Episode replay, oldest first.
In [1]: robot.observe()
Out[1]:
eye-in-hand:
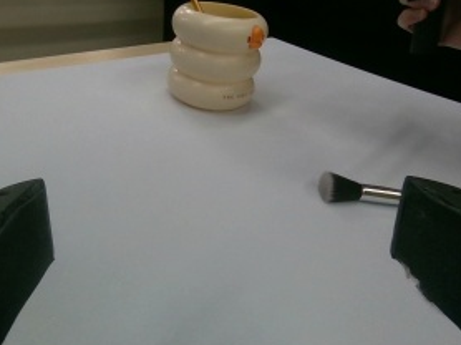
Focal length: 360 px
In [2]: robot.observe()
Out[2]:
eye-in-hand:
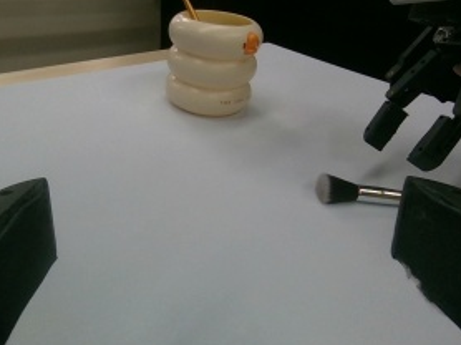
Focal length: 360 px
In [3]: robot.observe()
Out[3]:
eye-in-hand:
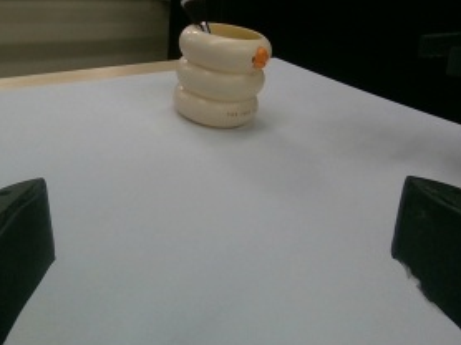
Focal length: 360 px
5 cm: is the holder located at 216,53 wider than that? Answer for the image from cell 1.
yep
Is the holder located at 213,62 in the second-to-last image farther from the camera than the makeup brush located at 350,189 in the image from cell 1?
yep
